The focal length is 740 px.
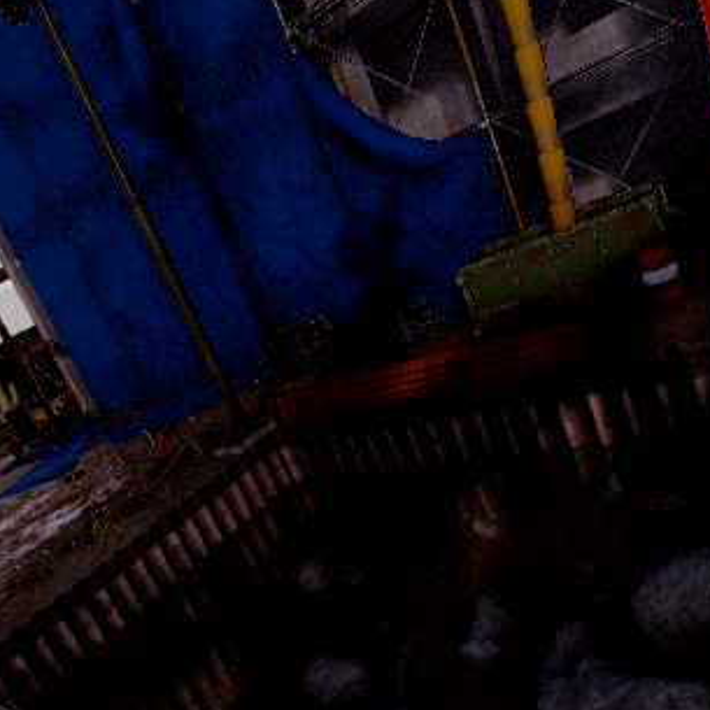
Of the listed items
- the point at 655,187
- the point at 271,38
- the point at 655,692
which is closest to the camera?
the point at 655,692

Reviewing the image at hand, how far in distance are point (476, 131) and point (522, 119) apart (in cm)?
184

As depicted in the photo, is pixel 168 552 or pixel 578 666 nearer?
pixel 578 666

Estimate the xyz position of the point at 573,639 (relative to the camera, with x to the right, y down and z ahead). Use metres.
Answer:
(3.26, 4.31, 11.34)

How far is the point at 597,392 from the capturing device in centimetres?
1274

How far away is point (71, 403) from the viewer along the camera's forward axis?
1465 inches

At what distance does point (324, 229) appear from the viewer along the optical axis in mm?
21840

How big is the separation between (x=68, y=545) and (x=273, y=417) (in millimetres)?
5408

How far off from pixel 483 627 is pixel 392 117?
59.7ft

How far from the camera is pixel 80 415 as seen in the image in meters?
36.2

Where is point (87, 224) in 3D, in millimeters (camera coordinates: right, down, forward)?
(-9716, -4611, 27070)

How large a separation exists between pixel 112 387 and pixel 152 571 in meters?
17.7

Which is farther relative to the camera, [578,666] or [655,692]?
[578,666]

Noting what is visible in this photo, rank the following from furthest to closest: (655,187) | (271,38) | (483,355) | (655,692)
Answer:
(271,38), (655,187), (483,355), (655,692)

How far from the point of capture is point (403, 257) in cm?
2074

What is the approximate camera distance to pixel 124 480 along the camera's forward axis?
18839mm

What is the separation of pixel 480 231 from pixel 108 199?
13.3 metres

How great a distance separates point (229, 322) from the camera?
25177mm

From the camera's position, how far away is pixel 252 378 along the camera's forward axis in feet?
79.7

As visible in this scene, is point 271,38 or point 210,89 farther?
point 210,89

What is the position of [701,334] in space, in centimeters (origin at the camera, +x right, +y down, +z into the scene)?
(507, -14, 1262)

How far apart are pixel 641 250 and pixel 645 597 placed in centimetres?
692

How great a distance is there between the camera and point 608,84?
19.0 m
